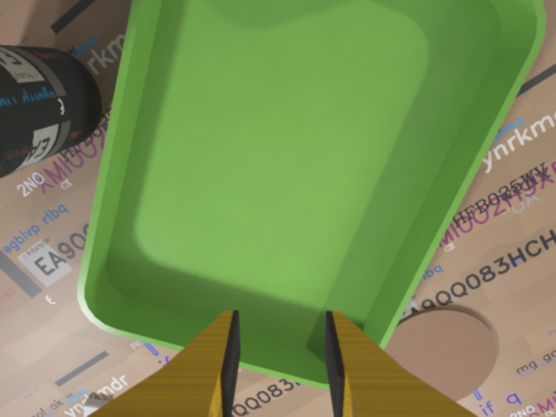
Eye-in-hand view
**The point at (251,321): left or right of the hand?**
left

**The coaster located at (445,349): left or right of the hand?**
right

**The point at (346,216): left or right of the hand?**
right

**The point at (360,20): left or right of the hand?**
right

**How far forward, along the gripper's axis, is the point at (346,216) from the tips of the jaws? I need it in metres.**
0.182

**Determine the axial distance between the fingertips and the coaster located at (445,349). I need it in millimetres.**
186

